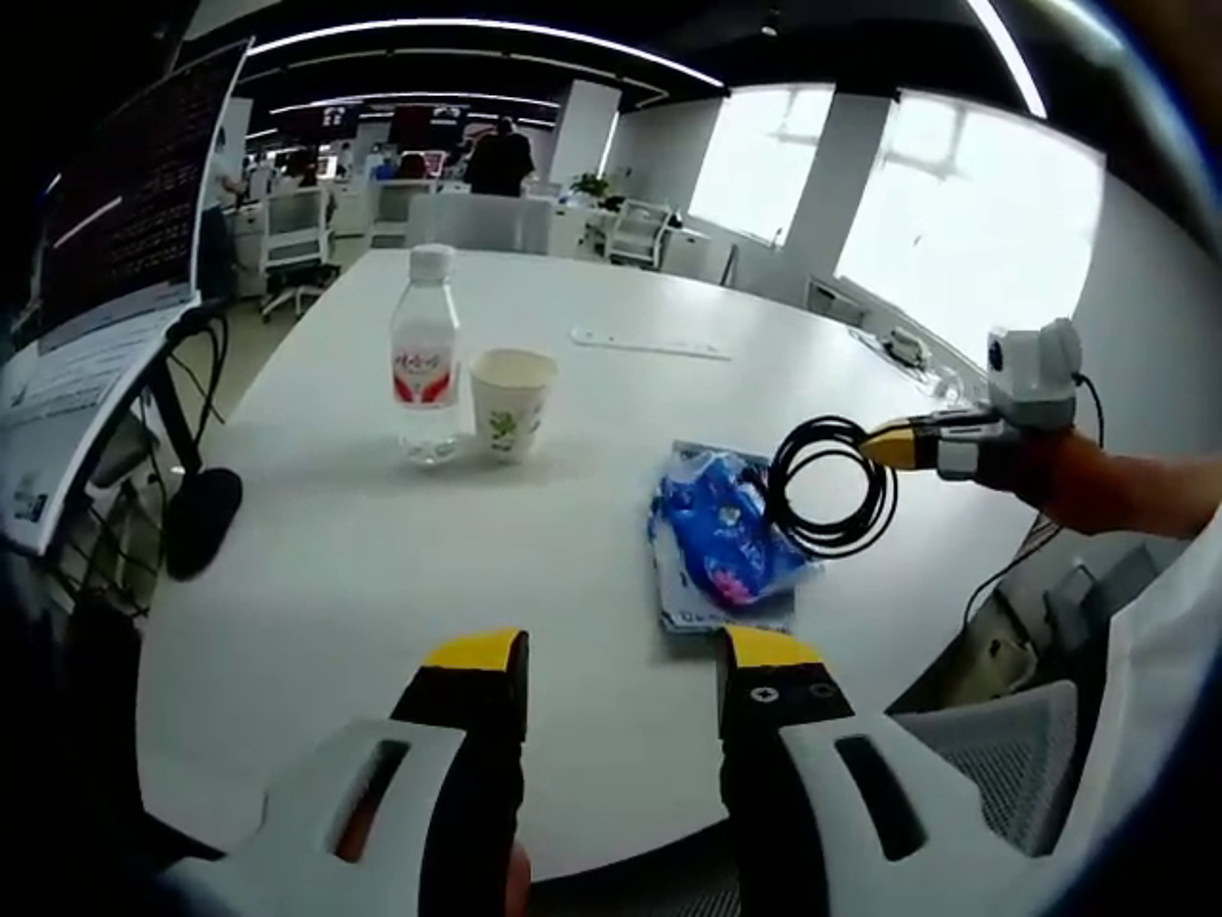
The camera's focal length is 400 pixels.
**Question:** In the actual world, the blue snack bag @ (711, 535) is how far from the big white table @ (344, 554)? In cm, please. No need to be exact.
**Answer:** 27 cm.

**Question:** Could you tell me how long the paper cup is in the real world? In cm, please. No need to be exact.
**Answer:** 9 cm.

**Question:** how far away is the flat pale strip @ (650, 346) from the paper cup @ (514, 402)
In cm, please. No need to be exact.
**Answer:** 38 cm.

**Question:** Which is further off, the paper cup or the big white table?
**Answer:** The paper cup.

**Question:** What's the z-distance of the flat pale strip from the camera? In cm, please. No need to be exact.
**Answer:** 63 cm.

